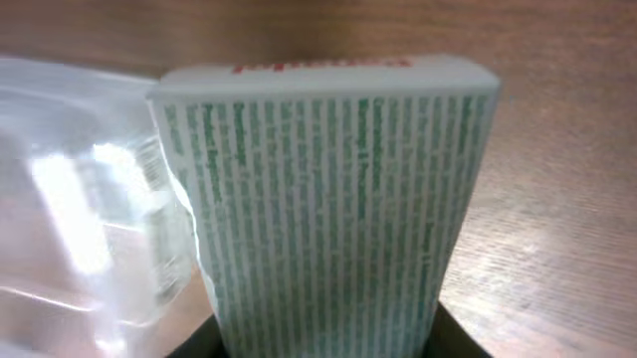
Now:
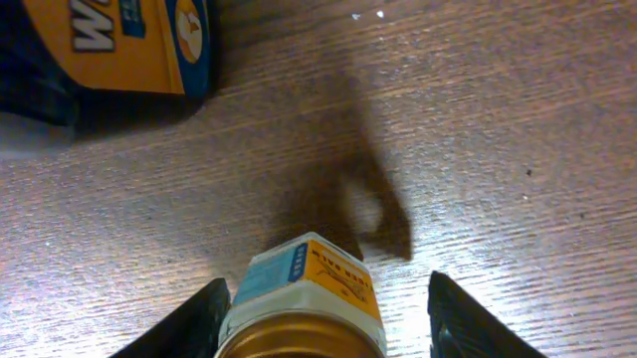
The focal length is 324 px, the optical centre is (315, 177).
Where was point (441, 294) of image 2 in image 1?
on the gripper
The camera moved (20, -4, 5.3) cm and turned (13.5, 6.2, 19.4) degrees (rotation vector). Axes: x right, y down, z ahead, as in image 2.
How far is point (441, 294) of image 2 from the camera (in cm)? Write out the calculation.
Match in image 1: it moves with the camera, so can't triangulate
Depth ~ 8.2 cm
